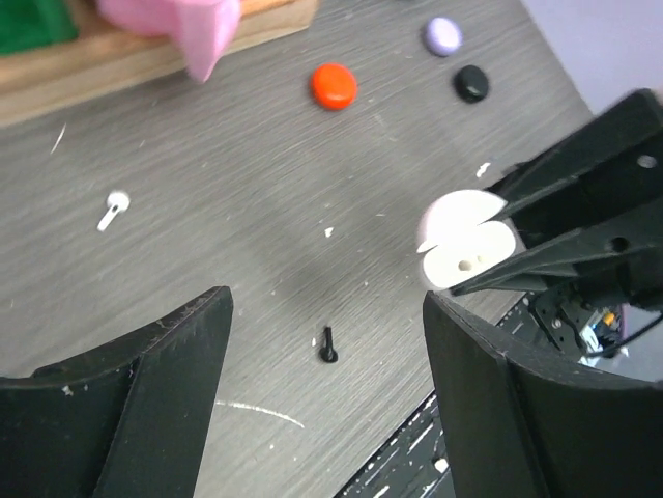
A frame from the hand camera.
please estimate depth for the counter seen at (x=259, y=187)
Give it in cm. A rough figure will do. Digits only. 38
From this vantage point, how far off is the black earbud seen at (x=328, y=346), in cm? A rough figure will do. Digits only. 36
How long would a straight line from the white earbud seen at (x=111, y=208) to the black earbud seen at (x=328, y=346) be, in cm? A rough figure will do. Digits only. 21
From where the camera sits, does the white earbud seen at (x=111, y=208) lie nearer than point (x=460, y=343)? no
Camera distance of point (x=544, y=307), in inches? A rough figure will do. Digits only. 19
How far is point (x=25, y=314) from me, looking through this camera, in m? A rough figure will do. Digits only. 0.29
